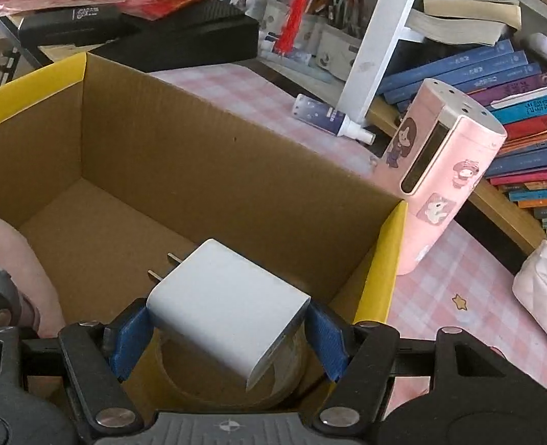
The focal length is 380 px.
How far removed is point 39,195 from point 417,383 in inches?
12.83

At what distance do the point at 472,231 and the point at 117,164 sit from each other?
0.449 metres

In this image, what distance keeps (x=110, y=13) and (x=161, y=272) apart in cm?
43.3

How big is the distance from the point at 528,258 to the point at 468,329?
140 millimetres

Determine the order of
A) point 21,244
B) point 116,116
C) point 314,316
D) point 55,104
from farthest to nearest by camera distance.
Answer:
point 116,116, point 55,104, point 21,244, point 314,316

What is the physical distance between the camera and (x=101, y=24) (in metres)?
0.459

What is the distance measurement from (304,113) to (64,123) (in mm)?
322

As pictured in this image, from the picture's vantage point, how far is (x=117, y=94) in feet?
0.782

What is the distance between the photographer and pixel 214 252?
0.143 m

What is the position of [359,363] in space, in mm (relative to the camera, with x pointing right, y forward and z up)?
(20, 79, -31)

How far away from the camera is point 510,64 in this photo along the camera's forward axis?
0.412 m

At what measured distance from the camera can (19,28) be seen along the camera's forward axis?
40.8cm

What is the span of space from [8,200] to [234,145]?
0.163 metres

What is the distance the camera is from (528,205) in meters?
0.463

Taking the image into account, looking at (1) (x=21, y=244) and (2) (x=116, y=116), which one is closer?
(1) (x=21, y=244)

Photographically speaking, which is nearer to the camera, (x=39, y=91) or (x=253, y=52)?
(x=39, y=91)

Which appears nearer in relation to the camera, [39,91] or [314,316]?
[314,316]

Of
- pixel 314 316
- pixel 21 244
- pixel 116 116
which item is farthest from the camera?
pixel 116 116

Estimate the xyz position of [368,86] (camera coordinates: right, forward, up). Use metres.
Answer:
(0.131, 0.482, 0.181)

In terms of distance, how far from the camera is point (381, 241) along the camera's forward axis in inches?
7.99

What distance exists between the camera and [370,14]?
0.637m

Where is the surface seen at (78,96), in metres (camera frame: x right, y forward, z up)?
(-0.140, 0.242, 0.093)

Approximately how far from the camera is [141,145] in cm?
25.5
